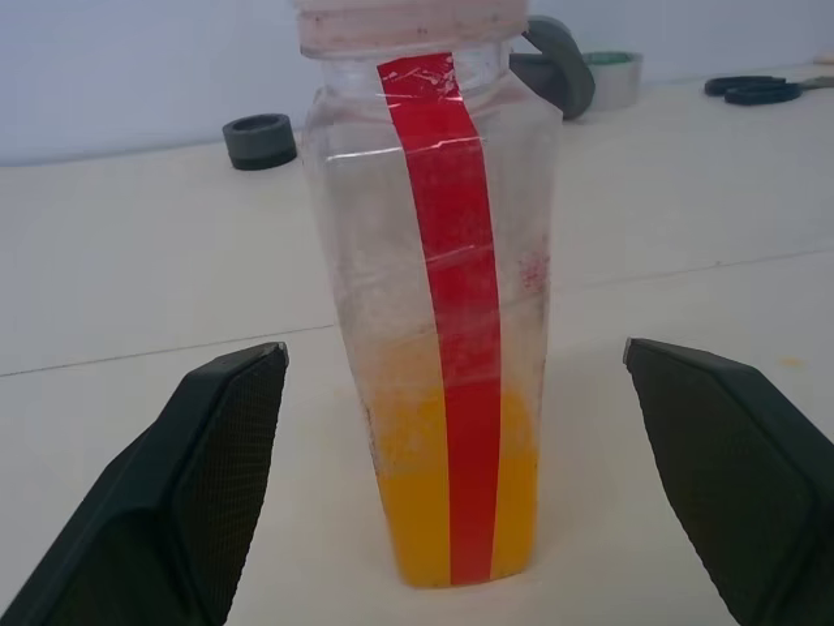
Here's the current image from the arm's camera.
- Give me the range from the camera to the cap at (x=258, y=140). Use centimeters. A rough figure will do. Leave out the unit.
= 46
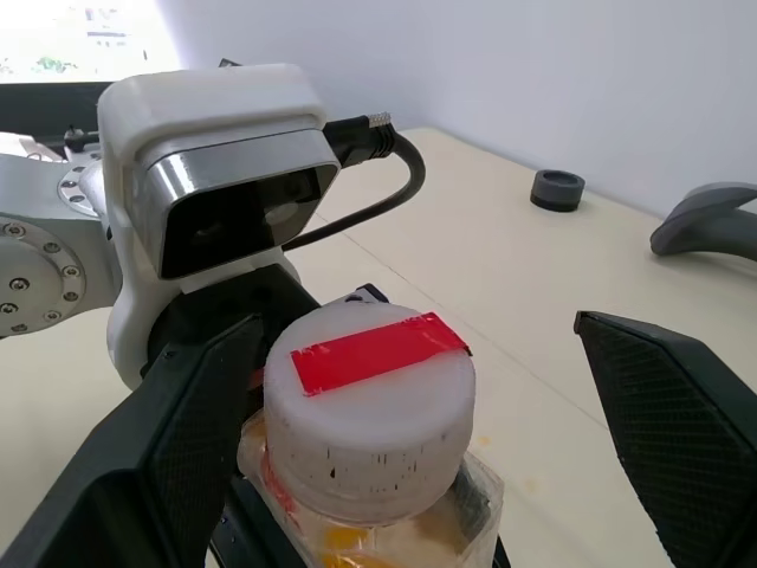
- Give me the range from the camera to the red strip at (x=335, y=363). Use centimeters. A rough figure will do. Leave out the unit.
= 9
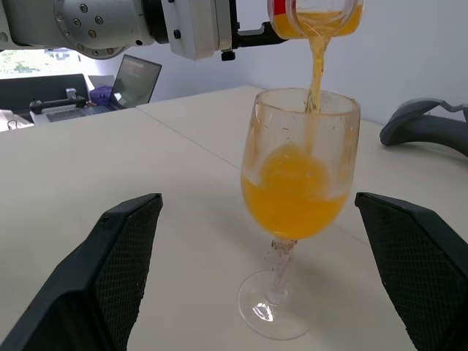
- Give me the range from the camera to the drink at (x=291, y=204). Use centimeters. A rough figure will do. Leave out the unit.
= 16
